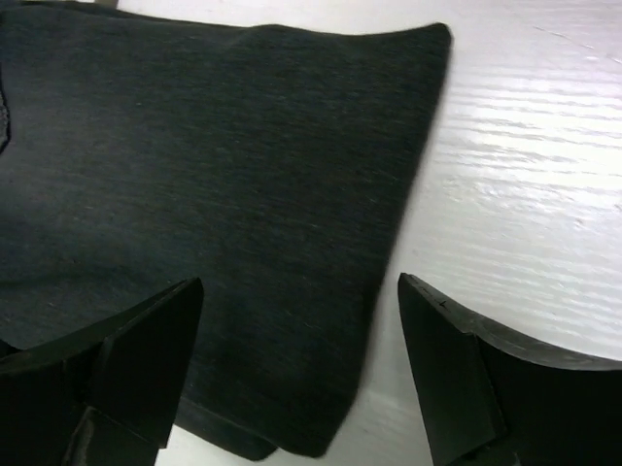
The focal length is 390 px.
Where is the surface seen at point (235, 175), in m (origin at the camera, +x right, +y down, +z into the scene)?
(-0.036, -0.028, 0.177)

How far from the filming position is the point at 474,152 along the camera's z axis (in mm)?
151

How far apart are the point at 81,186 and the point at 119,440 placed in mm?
164

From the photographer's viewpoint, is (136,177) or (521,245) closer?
(521,245)

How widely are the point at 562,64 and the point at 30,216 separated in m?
0.270

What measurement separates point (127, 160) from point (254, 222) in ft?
0.272

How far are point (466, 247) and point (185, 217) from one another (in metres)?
0.127

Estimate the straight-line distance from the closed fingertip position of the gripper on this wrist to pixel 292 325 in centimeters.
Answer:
2.5

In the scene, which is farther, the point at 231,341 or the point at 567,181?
the point at 231,341

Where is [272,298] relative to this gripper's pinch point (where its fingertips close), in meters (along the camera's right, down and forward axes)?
(-0.012, 0.008, 0.019)

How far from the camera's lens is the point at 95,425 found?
0.079 meters

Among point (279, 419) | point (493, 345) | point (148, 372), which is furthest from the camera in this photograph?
point (279, 419)

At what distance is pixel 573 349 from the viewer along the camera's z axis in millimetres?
134

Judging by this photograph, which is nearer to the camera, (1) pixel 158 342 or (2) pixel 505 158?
(1) pixel 158 342

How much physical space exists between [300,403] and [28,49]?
257 mm

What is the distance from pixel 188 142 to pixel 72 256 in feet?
0.294

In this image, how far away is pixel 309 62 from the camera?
0.560 ft

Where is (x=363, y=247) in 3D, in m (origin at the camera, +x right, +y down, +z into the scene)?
(0.021, 0.005, 0.157)

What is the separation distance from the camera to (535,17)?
0.472ft

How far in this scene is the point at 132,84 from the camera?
202mm

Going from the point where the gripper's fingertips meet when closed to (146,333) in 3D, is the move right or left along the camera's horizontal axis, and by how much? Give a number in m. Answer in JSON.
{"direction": "left", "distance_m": 0.039}

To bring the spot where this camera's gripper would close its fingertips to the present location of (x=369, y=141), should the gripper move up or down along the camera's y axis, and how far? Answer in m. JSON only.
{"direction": "up", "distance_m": 0.058}

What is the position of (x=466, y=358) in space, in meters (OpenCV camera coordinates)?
(0.035, 0.028, 0.086)

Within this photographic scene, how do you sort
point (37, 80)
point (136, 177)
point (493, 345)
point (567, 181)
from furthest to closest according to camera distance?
point (37, 80), point (136, 177), point (567, 181), point (493, 345)

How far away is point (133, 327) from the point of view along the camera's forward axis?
0.095m

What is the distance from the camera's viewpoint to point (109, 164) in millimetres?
204

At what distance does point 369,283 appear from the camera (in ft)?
0.518
